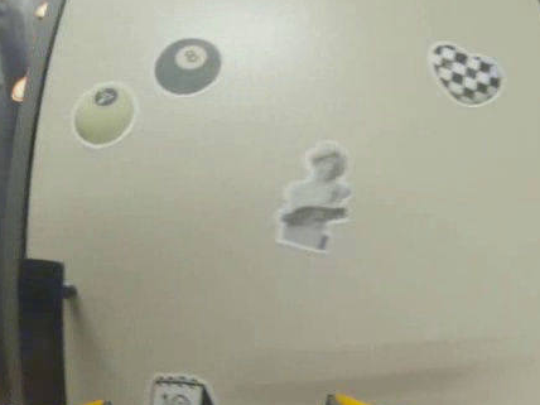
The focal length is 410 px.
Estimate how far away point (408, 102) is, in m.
0.198
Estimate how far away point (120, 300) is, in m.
0.254
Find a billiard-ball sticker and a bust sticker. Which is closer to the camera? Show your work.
Billiard-ball sticker: at (187, 66), depth ~ 24.3 cm
Bust sticker: at (316, 198), depth ~ 21.6 cm
Depths: 21.6 < 24.3
Closer: bust sticker
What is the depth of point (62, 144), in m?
0.274
